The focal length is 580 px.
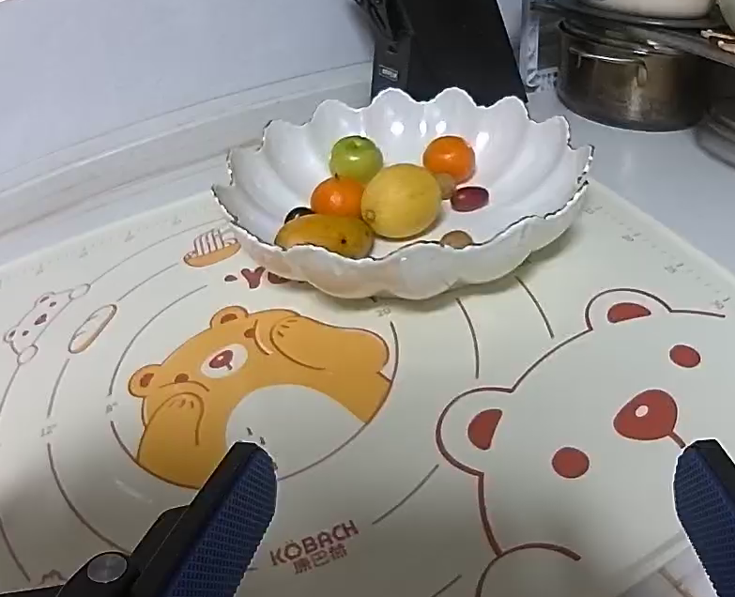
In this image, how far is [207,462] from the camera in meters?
0.309

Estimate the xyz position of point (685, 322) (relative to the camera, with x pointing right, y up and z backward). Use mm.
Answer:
(210, -17, -343)

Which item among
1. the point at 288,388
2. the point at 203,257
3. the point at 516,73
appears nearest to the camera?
the point at 288,388

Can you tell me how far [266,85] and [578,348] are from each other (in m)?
0.478

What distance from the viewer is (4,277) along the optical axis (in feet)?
1.647

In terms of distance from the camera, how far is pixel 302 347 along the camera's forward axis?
374mm

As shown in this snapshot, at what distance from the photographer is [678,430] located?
279 millimetres

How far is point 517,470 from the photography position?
0.279 m

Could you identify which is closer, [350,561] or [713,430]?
[350,561]

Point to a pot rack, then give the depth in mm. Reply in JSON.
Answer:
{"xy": [701, 37], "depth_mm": 481}

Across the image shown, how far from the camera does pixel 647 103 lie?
569 millimetres

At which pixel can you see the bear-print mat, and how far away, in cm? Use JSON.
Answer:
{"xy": [560, 562], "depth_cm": 23.4}

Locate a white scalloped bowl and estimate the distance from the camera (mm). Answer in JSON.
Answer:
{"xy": [523, 168], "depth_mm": 476}

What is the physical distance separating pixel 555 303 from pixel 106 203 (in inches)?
18.84

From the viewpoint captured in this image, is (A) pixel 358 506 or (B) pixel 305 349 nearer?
(A) pixel 358 506

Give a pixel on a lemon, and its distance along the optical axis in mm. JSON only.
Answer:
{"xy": [403, 199], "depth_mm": 409}

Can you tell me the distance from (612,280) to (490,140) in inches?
7.36

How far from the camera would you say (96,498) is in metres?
0.295

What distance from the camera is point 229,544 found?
0.310ft

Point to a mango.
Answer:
(323, 234)

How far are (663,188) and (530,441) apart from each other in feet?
1.071

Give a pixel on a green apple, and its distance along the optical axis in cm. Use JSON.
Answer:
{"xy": [356, 157], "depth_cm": 48.5}

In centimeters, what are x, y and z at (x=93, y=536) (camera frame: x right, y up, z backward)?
(-15.6, -12.8, -27.5)
